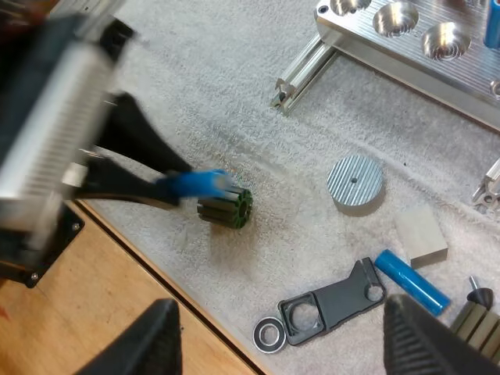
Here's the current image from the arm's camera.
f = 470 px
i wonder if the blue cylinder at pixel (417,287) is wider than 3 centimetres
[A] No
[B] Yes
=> [A]
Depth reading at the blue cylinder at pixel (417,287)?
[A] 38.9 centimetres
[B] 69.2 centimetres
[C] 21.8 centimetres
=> [A]
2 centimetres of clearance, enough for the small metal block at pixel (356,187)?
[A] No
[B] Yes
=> [A]
